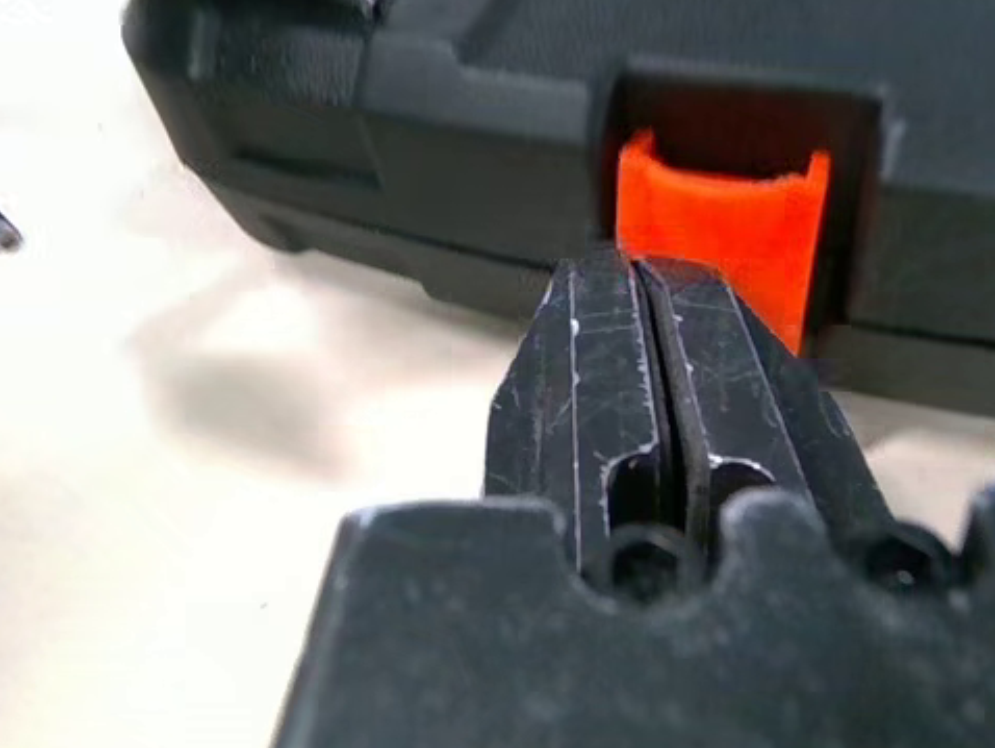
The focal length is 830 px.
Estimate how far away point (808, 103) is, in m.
0.108
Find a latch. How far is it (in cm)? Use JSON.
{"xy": [723, 228], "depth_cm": 11.0}
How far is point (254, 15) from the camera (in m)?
0.136
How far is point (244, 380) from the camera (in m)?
0.160
